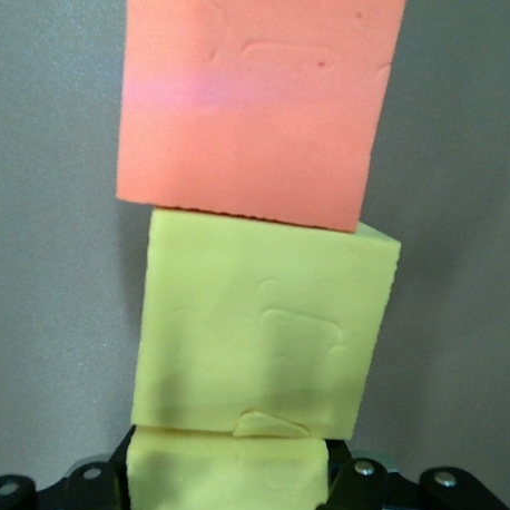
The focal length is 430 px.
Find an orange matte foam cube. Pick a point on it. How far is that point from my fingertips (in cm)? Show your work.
Where the fingertips would meet: pixel (236, 426), depth ≈ 16.4 cm
Orange matte foam cube: pixel (252, 97), depth ≈ 9.7 cm
Forward = object depth - fingertip depth = 9.7 - 16.4 = -6.7 cm
Right of the fingertips ≈ 0.8 cm
Down from the fingertips ≈ -9.8 cm
Total distance = sqrt(forward^2 + right^2 + down^2) = sqrt((-6.7)^2 + 0.8^2 + (-9.8)^2) = 11.9 cm
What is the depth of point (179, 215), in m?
0.10
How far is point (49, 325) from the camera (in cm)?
16.5
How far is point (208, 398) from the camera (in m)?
0.12
